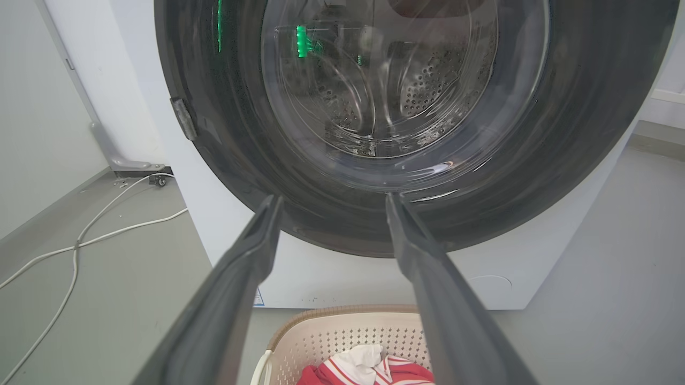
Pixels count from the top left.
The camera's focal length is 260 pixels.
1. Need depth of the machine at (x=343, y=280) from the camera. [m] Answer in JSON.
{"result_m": 0.482}
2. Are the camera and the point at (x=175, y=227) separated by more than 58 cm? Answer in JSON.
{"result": true}
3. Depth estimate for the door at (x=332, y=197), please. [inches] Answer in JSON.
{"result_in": 14.0}
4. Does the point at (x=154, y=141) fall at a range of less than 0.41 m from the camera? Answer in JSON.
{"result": false}
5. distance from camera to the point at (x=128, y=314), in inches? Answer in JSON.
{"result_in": 23.0}
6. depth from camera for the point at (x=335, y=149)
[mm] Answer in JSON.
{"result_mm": 382}
